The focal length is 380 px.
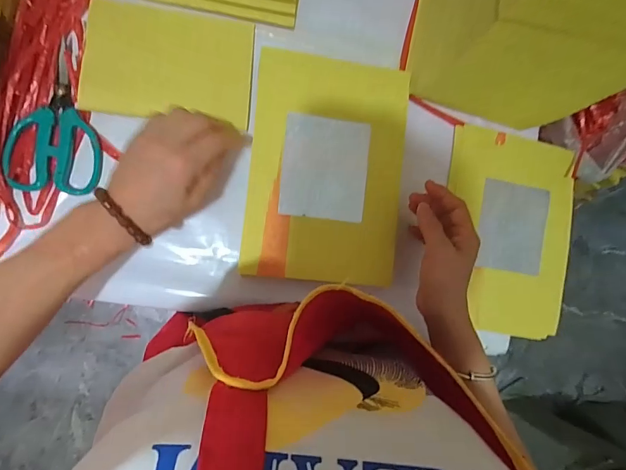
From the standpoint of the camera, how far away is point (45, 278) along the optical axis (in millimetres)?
262

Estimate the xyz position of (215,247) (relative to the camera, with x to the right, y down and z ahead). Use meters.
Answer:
(-0.103, 0.014, 0.402)

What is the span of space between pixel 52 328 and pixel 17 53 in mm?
1091

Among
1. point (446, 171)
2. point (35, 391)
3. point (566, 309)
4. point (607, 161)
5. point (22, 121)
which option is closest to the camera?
point (22, 121)

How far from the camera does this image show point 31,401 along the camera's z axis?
3.759 feet

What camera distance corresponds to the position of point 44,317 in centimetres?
27.2

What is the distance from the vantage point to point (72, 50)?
14.64 inches

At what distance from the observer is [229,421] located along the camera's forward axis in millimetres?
154

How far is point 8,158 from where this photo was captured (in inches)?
14.34

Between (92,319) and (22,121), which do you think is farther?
(92,319)

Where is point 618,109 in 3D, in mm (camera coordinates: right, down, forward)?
(401, -166, 500)

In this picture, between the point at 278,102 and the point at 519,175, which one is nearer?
the point at 278,102

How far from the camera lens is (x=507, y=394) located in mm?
1467

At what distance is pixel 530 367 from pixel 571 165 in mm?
1297

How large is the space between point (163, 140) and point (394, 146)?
9.17 inches

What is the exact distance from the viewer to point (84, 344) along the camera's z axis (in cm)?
120.5

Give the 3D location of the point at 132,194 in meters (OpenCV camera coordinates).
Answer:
(-0.135, -0.030, 0.283)

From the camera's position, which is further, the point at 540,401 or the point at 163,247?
the point at 540,401

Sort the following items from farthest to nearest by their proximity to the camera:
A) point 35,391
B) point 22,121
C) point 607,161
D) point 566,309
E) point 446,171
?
1. point 566,309
2. point 35,391
3. point 607,161
4. point 446,171
5. point 22,121

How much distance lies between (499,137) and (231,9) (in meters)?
0.34

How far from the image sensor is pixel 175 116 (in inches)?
11.87

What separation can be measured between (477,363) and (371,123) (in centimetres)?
25.7

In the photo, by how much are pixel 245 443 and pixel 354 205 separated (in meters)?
0.28
